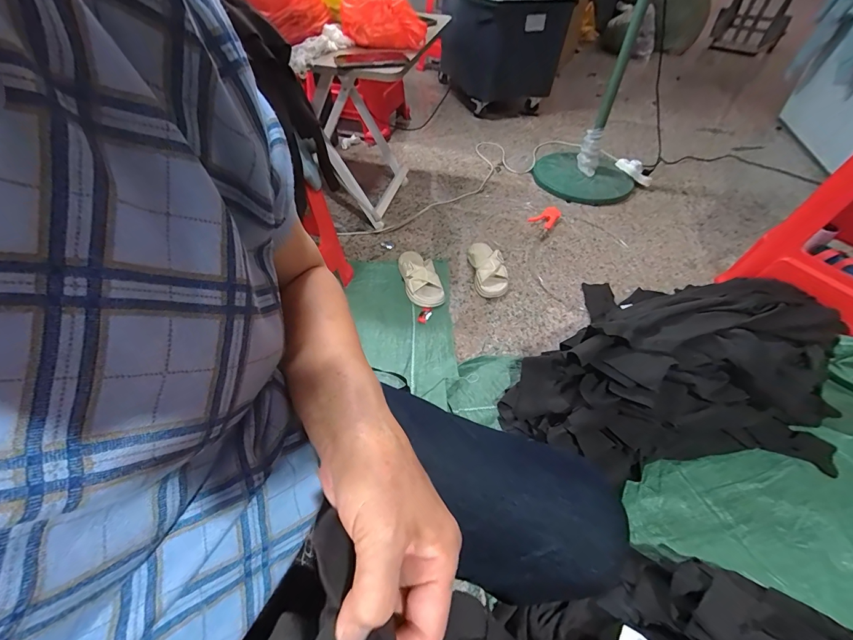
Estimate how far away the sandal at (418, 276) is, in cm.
114.4
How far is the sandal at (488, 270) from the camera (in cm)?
118.6
